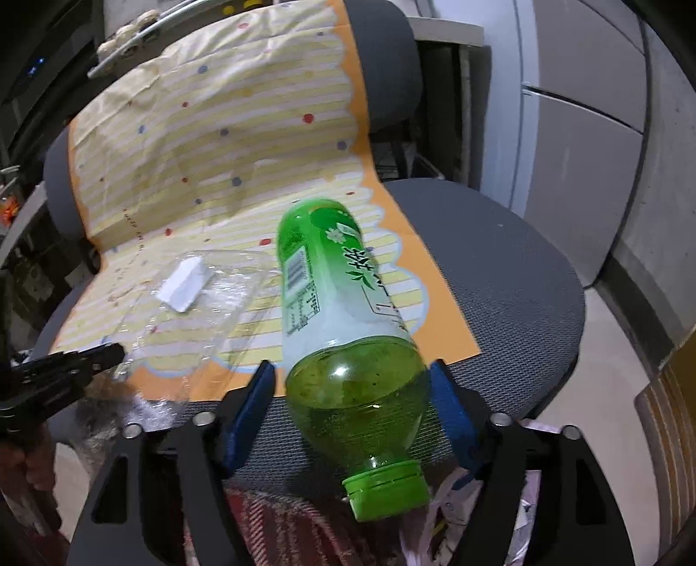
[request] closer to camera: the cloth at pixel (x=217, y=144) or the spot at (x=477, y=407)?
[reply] the spot at (x=477, y=407)
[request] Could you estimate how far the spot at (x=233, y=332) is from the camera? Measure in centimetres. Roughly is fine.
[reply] 20 centimetres
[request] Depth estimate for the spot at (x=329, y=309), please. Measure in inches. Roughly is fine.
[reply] 4 inches
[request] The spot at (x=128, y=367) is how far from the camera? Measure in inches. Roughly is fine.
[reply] 7 inches
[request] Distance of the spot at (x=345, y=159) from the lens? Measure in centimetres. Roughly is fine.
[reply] 38 centimetres
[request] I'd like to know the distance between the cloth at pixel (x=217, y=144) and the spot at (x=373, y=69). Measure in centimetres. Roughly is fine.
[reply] 26 centimetres
